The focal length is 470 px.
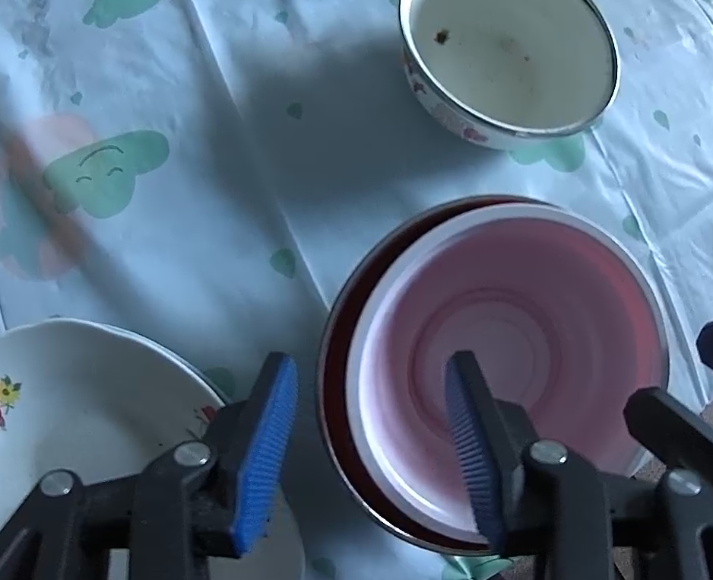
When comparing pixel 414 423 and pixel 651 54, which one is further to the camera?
pixel 651 54

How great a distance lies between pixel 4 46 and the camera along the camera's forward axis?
207 millimetres

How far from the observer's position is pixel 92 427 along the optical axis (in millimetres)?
184

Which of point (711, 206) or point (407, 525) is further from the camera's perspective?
point (711, 206)

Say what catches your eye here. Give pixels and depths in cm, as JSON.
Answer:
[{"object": "pink bowl", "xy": [525, 336], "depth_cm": 17.7}, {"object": "dark red plate", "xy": [336, 359], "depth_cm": 14.9}]

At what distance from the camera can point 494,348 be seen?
0.586 feet

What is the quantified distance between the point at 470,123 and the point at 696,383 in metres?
0.201

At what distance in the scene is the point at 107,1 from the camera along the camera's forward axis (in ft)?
0.697

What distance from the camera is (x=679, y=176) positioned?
0.223 meters

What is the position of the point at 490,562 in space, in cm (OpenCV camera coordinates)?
(6.7, 14.1, 20.2)

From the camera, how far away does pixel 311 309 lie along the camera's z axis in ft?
0.677

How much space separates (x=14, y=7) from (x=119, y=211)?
0.194 meters

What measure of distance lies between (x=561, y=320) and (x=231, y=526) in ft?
0.472

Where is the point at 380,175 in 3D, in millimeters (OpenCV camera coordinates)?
(11, -53, 213)

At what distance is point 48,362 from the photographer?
0.541 ft

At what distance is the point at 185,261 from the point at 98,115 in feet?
0.321

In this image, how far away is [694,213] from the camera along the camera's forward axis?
222mm

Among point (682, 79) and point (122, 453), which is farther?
point (682, 79)
